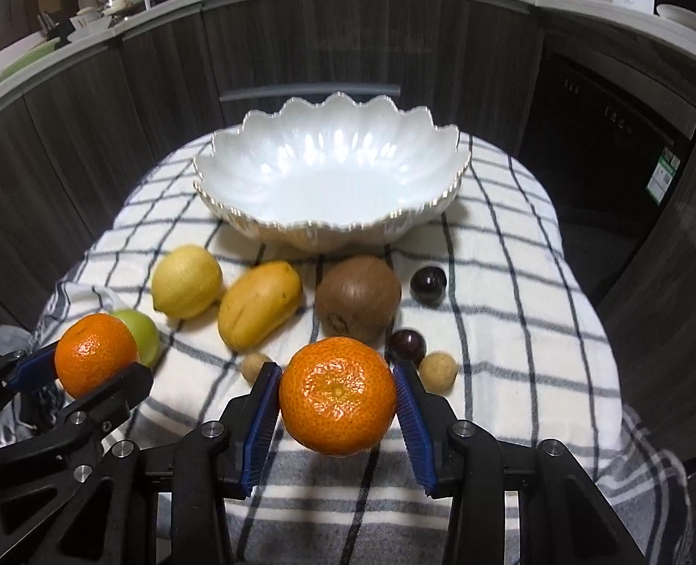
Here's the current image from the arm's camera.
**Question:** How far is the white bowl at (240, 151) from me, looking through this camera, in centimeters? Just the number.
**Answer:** 34.8

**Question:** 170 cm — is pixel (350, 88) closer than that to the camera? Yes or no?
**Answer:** Yes.

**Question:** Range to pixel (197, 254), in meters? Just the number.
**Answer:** 0.225

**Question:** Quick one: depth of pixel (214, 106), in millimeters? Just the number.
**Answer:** 881

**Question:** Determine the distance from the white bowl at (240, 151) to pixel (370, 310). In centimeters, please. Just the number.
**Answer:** 27.6

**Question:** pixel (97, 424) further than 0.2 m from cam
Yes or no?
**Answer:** No.

